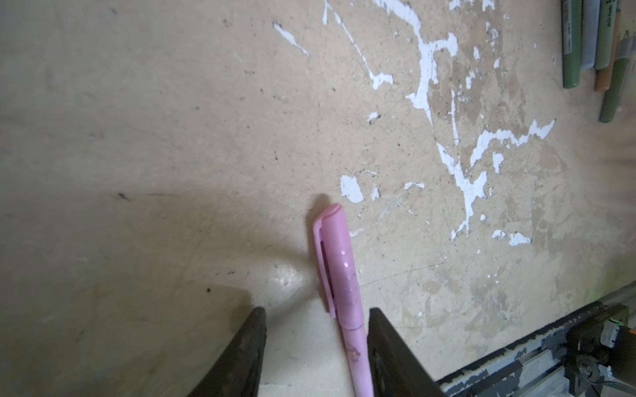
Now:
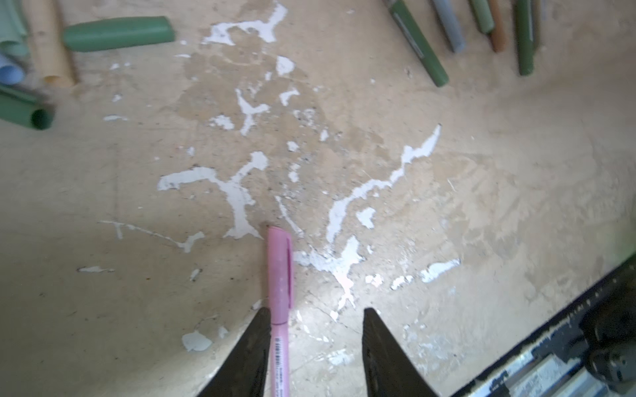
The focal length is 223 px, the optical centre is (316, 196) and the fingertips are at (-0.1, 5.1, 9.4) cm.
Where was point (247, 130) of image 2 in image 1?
[454, 7]
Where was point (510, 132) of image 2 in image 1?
[582, 159]
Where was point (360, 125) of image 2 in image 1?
[518, 76]
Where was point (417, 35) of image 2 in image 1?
[575, 30]
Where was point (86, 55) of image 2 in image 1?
out of view
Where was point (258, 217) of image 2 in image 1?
[435, 100]
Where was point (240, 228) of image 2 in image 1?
[420, 99]
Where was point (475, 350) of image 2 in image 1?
[516, 321]
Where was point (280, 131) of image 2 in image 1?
[473, 31]
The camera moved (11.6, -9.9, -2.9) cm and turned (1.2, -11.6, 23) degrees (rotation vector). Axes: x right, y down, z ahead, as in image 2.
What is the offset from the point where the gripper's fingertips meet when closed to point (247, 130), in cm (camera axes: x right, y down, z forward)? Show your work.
In image 1: (454, 7)
Lens distortion: small
With the camera's turn undone = (454, 7) rotated by (-1.2, 11.6, -23) degrees = (421, -59)
Disparity in y = -59 - 130 = -189 px
Pixels from centre = -59 - 196 = -255 px
Depth = (focal length × move down - pixels from centre × move ahead) / disparity = (223 × (-9.9) - (-255) × (-2.9)) / (-189) = (-2207.7 - 739.5) / (-189) = -2947.2 / (-189) = 15.6 cm
Right of the camera ≈ -4.8 cm
Down from the camera ≈ -4.3 cm
From the fingertips = (right, down, depth) - fingertips = (-4.8, -4.3, 15.6) - (-0.1, 5.1, 9.4) = (-4.7, -9.4, 6.2) cm
Between the fingers? no
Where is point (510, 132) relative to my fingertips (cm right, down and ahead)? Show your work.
In image 1: (582, 159)
Lens distortion: small
With the camera's turn undone = (582, 159) rotated by (-1.2, 11.6, -23) degrees = (671, 9)
Disparity in x = 671 - 510 = 161 px
Pixels from centre = 671 - 316 = 355 px
Depth = (focal length × move right - pixels from centre × move ahead) / disparity = (223 × 11.6 - 355 × (-2.9)) / 161 = (2586.8 - (-1029.5)) / 161 = 3616.3 / 161 = 22.5 cm
Right of the camera ≈ 19.6 cm
Down from the camera ≈ -6.1 cm
From the fingertips = (right, down, depth) - fingertips = (19.6, -6.1, 22.5) - (-0.1, 5.1, 9.4) = (19.7, -11.2, 13.1) cm
Between the fingers? no
